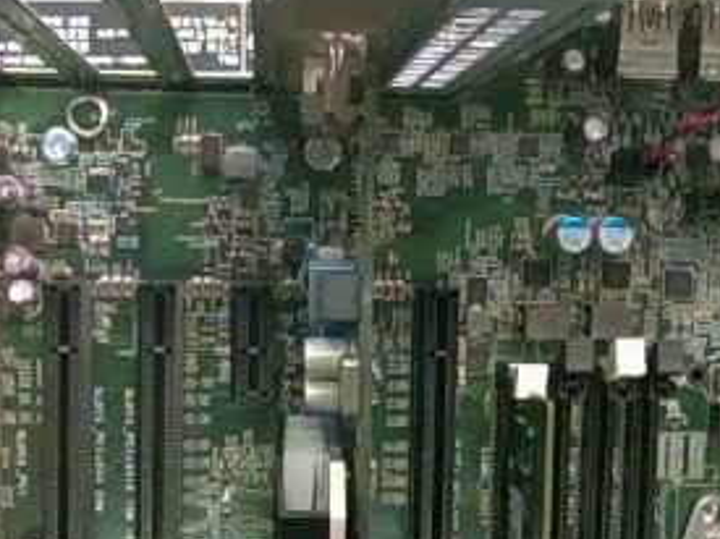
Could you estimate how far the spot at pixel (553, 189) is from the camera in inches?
9.3 in.
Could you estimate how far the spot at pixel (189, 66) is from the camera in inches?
8.1 in.
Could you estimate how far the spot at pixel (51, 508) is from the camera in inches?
8.9 in.
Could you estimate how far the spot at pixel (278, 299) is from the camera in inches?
9.1 in.
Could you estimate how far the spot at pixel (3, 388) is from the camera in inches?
8.9 in.
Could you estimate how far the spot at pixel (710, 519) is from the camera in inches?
9.6 in.
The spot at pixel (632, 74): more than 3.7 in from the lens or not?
Yes.
